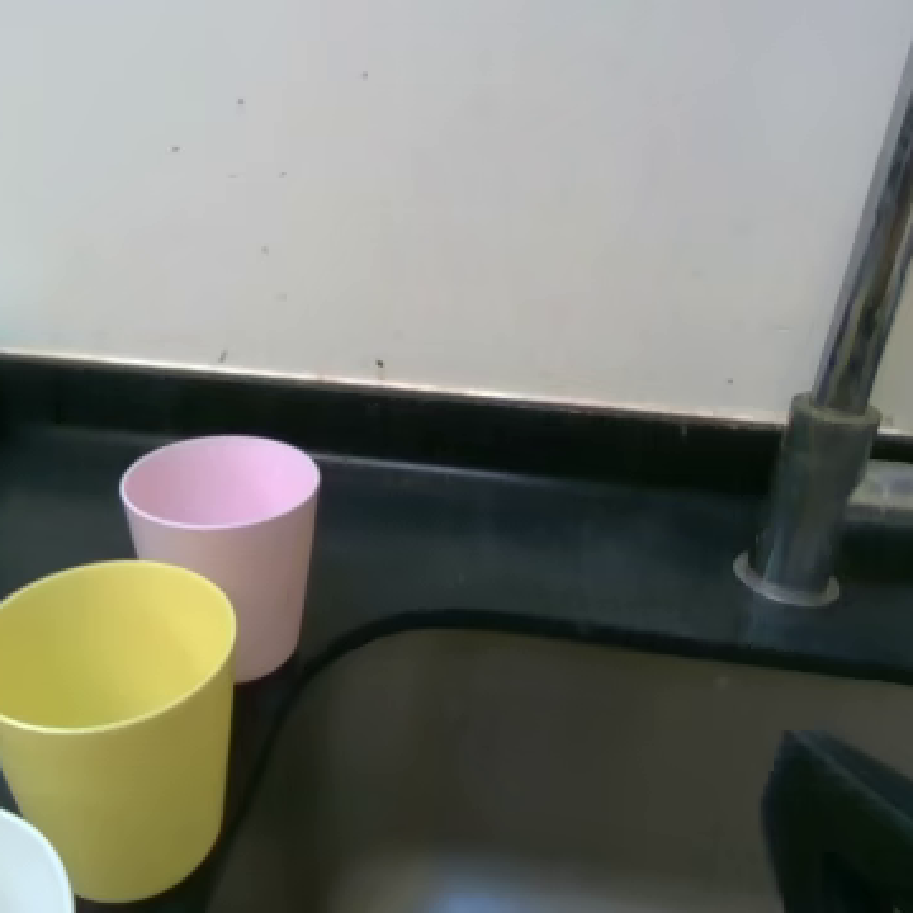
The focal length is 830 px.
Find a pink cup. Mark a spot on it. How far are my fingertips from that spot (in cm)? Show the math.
Where the fingertips would meet: at (366, 720), depth ≈ 9.9 cm
Pink cup: at (219, 493), depth ≈ 36.2 cm
Forward = object depth − fingertip depth = 36.2 − 9.9 = 26.3 cm
Right of the fingertips ≈ -6.3 cm
Down from the fingertips ≈ -1.8 cm
Straight-line distance = √(forward² + right² + down²) = √(26.3² + (-6.3)² + (-1.8)²) = 27.1 cm
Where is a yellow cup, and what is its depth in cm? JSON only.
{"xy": [100, 650], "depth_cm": 27.9}
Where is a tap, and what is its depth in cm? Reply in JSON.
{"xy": [838, 490], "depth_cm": 38.1}
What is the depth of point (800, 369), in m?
0.477
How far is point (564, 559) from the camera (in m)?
0.443
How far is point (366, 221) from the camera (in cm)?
48.3
